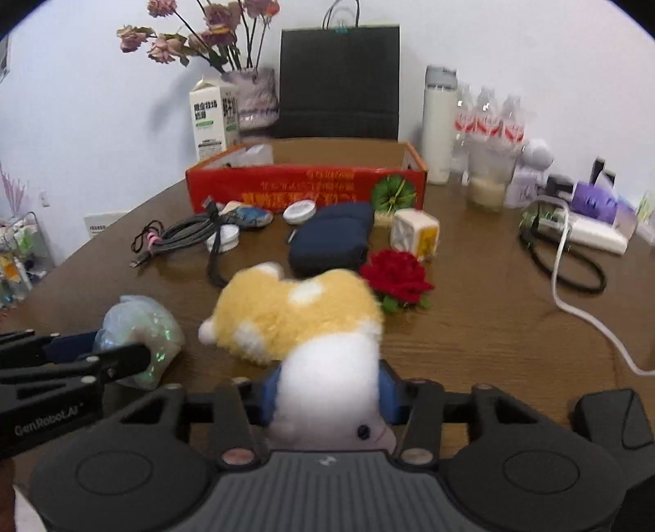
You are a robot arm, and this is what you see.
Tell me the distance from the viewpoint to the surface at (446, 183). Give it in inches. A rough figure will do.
21 in
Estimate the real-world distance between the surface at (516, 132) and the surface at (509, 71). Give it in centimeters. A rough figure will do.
16 cm
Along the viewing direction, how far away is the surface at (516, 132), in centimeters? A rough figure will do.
51 cm
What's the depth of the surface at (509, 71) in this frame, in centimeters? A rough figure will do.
46 cm
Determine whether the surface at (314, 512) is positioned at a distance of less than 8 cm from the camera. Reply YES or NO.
YES
